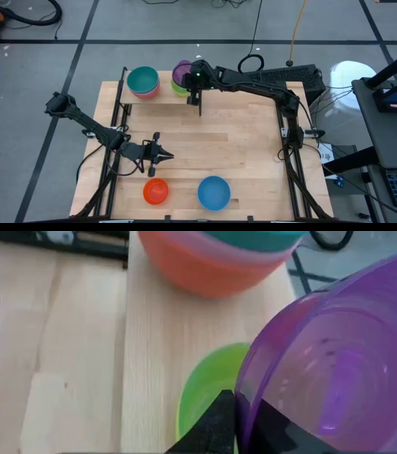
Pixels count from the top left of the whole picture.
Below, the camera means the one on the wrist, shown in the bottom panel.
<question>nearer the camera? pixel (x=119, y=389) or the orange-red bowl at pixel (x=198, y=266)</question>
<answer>The orange-red bowl at pixel (x=198, y=266).</answer>
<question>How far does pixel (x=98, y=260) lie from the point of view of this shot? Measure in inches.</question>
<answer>17 in.</answer>
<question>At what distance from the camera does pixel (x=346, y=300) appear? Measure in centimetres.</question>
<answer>11 cm.</answer>
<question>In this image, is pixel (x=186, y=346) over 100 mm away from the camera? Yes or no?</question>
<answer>Yes.</answer>
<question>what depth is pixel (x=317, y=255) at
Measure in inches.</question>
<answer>89 in.</answer>
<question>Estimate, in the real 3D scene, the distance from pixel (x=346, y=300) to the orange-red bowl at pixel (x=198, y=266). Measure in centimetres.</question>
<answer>13 cm.</answer>
